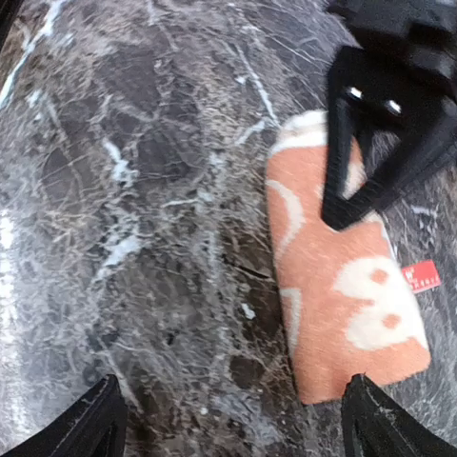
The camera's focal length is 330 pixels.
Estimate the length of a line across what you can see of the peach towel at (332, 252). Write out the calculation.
Actual size ≈ 5.3 cm
Edges: (275, 265), (389, 241)
Size in the image = √((389 − 275)² + (265 − 241)²) = 116 px
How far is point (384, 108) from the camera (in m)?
0.122
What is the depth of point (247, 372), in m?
0.139
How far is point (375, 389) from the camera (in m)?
0.078
